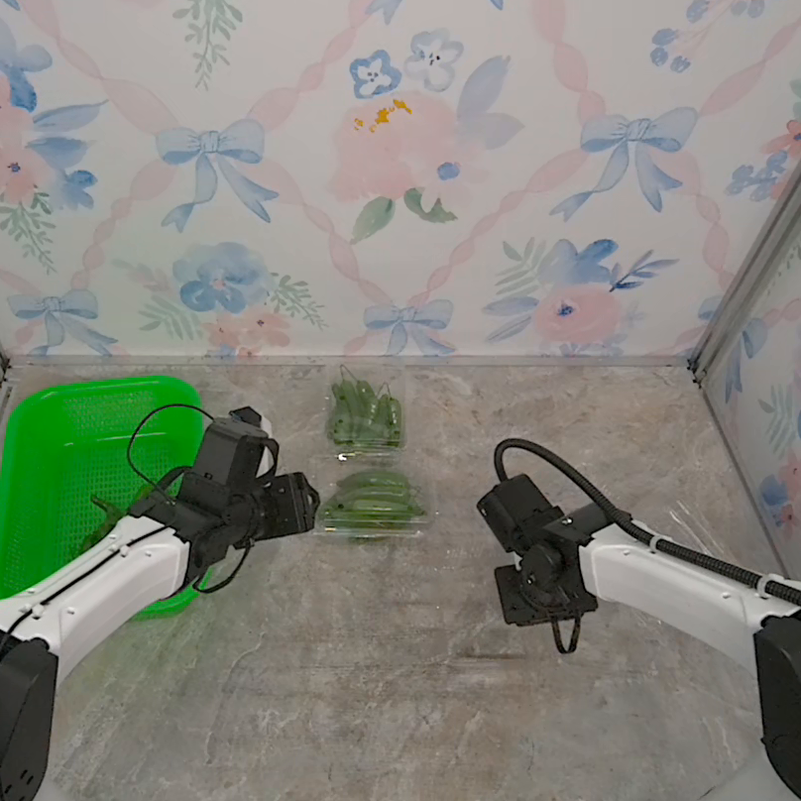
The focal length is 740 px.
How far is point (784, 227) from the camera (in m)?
1.030
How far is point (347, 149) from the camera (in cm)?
98.0
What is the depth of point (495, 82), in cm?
91.6
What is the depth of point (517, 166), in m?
1.002
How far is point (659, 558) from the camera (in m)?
0.591
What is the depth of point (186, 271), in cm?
113.4
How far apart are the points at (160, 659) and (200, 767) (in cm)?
14.0
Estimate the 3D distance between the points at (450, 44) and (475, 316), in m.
0.436
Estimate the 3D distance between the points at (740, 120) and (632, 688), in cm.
73.0
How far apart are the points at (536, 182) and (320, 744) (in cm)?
78.5
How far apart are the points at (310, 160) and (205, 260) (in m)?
0.223
